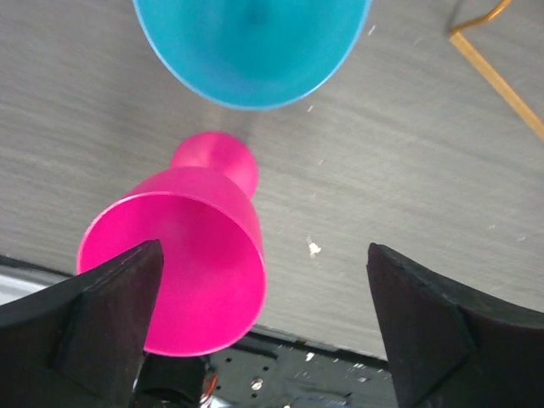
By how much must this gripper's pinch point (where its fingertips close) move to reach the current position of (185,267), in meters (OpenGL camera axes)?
(-0.047, -0.019, -0.068)

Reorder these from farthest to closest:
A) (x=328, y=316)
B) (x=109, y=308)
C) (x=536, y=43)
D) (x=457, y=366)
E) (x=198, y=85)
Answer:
1. (x=328, y=316)
2. (x=536, y=43)
3. (x=198, y=85)
4. (x=109, y=308)
5. (x=457, y=366)

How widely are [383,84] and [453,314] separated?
24.7 centimetres

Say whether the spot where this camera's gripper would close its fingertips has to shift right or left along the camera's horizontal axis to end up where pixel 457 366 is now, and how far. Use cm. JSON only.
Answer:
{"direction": "right", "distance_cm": 4.5}

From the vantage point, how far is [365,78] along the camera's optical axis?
29.0cm

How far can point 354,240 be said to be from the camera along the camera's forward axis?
0.341 m

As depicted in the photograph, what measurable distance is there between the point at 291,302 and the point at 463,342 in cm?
29.5

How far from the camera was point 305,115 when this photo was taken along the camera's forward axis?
29.8cm

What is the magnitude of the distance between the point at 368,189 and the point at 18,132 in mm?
296

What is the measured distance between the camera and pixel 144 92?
288mm

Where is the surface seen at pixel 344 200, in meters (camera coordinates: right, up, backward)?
(0.064, 0.003, -0.326)

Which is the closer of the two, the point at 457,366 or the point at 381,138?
the point at 457,366

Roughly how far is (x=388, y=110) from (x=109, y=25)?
0.225 meters

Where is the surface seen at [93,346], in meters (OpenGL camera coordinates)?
(-0.045, -0.036, -0.092)

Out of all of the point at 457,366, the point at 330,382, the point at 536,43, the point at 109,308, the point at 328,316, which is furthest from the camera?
the point at 330,382

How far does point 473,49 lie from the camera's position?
284mm

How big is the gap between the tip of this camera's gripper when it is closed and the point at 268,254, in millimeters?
196

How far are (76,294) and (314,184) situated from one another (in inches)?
9.80

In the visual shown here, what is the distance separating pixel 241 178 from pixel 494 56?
0.221 m

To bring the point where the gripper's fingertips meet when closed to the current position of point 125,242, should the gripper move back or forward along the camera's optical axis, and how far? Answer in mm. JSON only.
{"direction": "forward", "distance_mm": 45}

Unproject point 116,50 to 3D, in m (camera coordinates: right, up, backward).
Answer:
(-0.118, 0.116, -0.276)

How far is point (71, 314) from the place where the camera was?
82mm

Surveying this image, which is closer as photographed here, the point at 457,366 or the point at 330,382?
the point at 457,366

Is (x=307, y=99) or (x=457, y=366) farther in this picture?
(x=307, y=99)

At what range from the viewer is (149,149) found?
304 mm

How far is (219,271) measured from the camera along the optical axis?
21.2cm

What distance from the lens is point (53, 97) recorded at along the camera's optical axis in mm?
287
